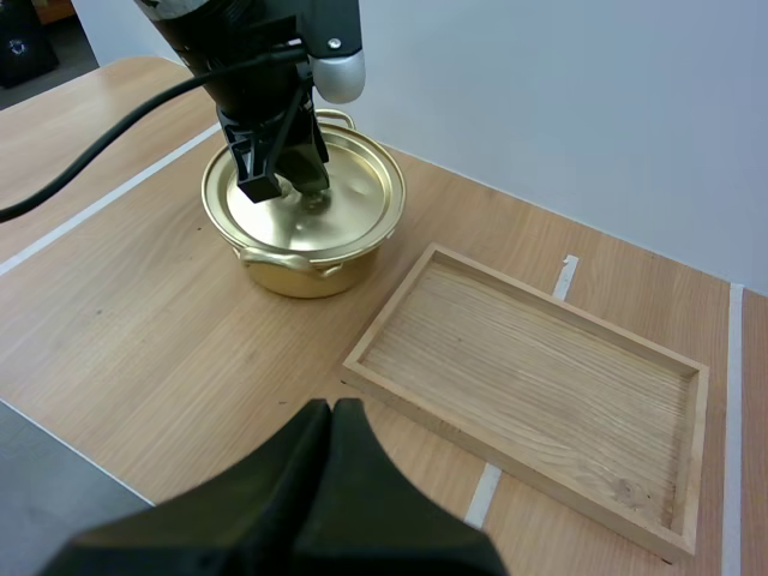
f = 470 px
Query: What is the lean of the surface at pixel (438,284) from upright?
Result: ~90°.
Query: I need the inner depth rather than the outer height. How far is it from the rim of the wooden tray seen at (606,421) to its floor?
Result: ~1.6 centimetres.
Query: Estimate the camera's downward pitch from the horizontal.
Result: ~50°.
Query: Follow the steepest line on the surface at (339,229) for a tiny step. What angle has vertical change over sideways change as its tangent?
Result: ~4°.
